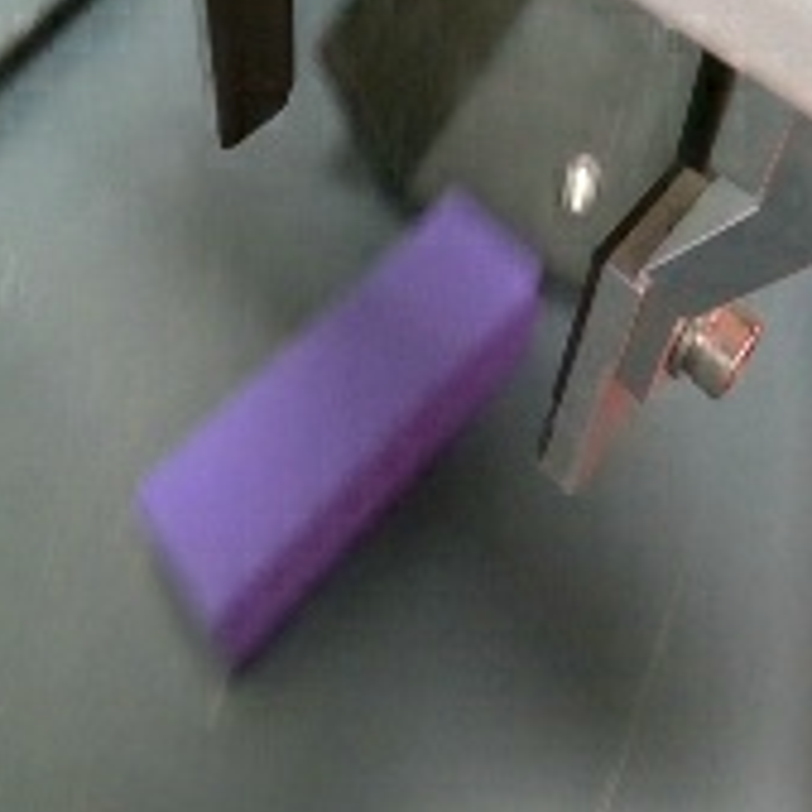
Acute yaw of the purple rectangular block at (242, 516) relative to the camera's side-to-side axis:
44°
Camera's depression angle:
54°
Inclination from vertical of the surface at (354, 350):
90°
